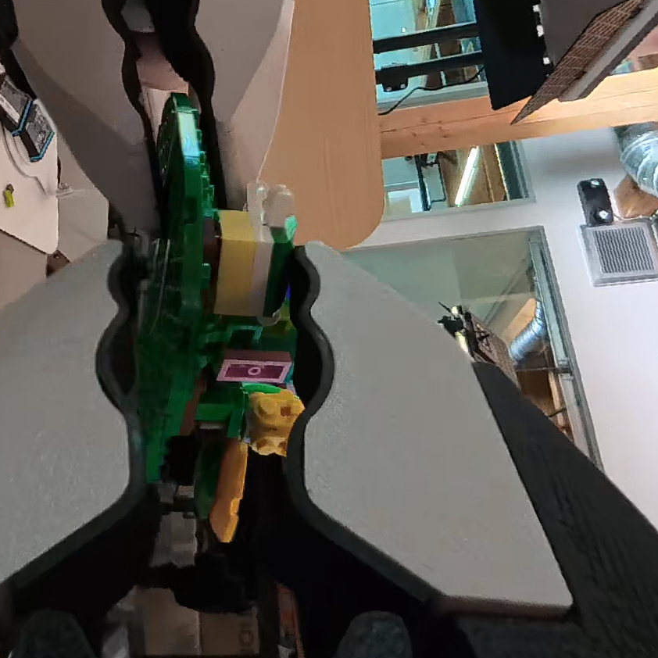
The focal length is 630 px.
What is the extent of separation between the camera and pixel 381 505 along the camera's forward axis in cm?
7.6

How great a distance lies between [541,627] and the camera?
0.222 ft

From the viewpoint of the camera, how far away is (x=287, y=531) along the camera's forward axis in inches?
3.27

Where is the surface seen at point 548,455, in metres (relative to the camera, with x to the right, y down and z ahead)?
(0.026, 0.015, 0.086)

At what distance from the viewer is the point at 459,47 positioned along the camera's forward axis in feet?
16.183

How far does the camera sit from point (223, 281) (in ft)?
0.384

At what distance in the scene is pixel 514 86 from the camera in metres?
0.875

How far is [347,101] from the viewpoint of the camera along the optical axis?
645 millimetres

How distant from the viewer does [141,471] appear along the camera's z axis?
0.074 m

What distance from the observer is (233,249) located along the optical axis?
4.53 inches
